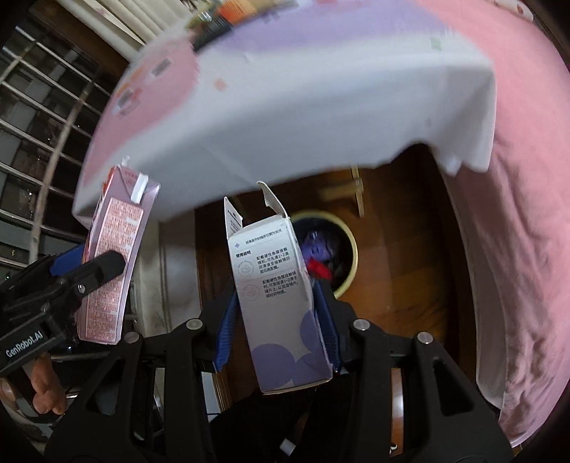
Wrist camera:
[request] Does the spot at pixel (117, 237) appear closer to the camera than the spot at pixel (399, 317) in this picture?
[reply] Yes.
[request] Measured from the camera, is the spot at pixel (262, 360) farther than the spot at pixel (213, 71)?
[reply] No.
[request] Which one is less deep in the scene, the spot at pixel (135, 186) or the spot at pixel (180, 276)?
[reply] The spot at pixel (135, 186).
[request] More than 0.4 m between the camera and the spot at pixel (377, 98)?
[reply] No.
